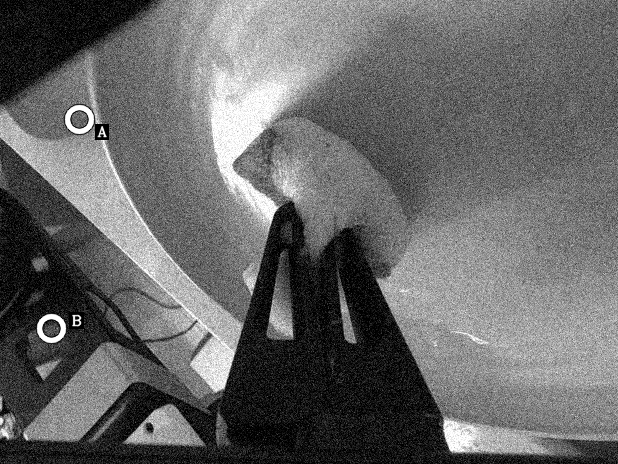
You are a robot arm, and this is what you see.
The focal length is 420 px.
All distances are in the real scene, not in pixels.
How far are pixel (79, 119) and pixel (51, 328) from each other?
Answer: 9 inches
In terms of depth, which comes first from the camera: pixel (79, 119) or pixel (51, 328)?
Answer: pixel (79, 119)
